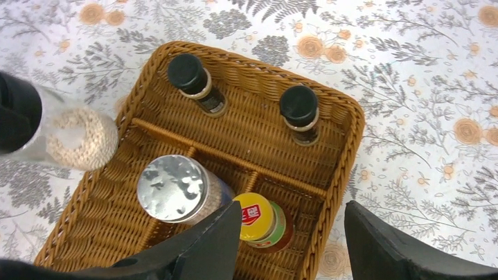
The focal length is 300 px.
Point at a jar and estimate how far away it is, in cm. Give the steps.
Location: (183, 192)
Edges: (161, 220), (202, 166)
Apparent span = sqrt((202 - 161)^2 + (220 - 166)^2) = 68 px
Actual span ≈ 5.5 cm
Depth = focal length * actual span / apparent span = 300 * 5.5 / 68 = 24.3 cm
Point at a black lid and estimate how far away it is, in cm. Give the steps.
Location: (299, 103)
Edges: (298, 85), (298, 126)
Apparent span = 126 - 85 = 41 px
Actual span ≈ 4.3 cm
Depth = focal length * actual span / apparent span = 300 * 4.3 / 41 = 31.5 cm
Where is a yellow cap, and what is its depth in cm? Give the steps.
Location: (256, 207)
Edges: (252, 192), (258, 239)
Apparent span = sqrt((258 - 252)^2 + (239 - 192)^2) = 47 px
Actual span ≈ 3.2 cm
Depth = focal length * actual span / apparent span = 300 * 3.2 / 47 = 20.4 cm
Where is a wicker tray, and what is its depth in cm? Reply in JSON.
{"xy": [239, 143], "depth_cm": 41.7}
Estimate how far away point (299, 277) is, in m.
0.325
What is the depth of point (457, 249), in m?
0.388
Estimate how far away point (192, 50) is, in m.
0.393
